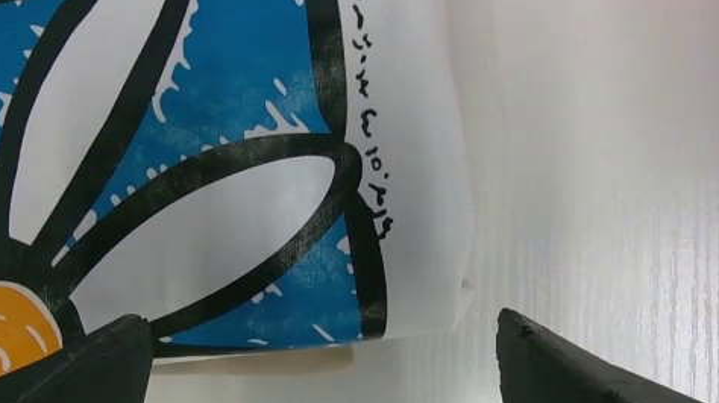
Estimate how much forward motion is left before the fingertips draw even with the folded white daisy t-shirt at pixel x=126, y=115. That'd be 1.8 in.
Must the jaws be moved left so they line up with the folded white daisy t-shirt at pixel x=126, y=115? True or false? true
